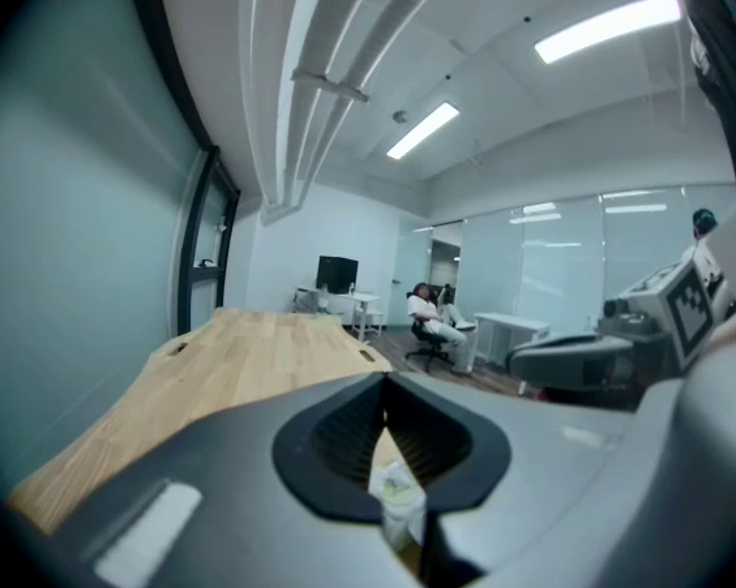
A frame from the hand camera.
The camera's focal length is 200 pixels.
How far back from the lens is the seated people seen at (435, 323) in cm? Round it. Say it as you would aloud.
two hundred thirty-three centimetres
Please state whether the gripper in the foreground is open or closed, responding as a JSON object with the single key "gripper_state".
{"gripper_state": "closed"}
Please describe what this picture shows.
The picture shows a wide-angle view from a robotic gripper of an office with a wooden tabletop, a black monitor on a desk, glass partitions, ceiling pipes and lights, and people in the background.
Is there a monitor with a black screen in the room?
Yes, a black monitor stands on a desk in the background.
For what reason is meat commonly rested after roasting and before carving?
Resting allows the meat to retain more of its juices when it is carved.
